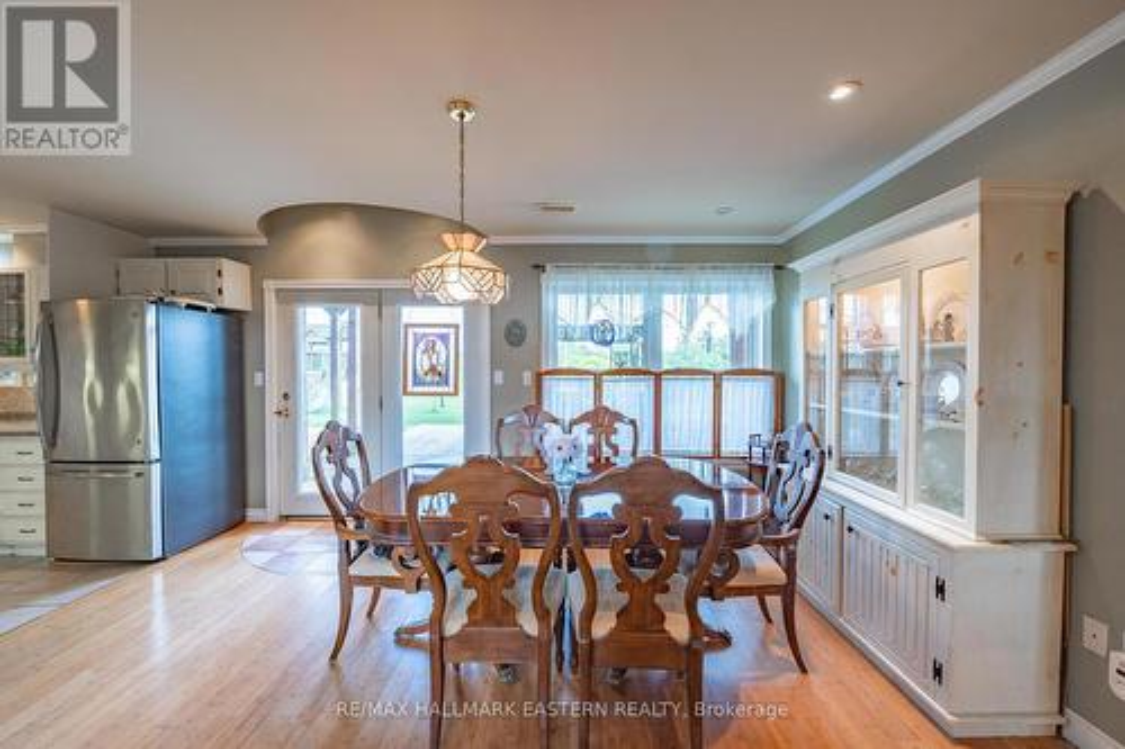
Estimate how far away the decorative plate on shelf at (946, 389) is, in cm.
221.7
